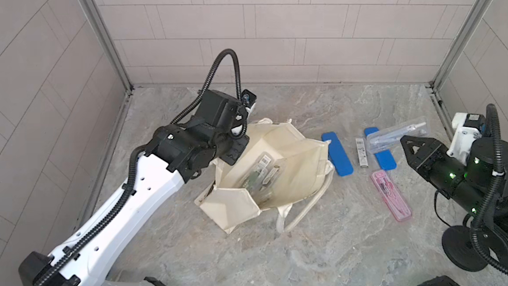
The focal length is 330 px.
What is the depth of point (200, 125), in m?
0.533
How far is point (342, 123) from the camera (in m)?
1.103
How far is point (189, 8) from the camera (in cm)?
100.4
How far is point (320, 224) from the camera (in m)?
0.881
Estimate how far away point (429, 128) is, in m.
1.083
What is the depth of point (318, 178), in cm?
77.1
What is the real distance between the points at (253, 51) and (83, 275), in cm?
87.1
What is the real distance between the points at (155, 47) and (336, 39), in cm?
61.9
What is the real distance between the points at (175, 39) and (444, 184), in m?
0.906
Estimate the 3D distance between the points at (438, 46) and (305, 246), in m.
0.798
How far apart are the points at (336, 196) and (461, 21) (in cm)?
68.9
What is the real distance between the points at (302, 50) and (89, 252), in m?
0.904
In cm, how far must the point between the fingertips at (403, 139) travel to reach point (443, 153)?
10.9
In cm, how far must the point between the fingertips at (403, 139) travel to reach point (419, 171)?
11.3
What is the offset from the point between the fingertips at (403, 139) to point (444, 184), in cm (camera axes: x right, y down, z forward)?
2.3, 6.3, -10.9
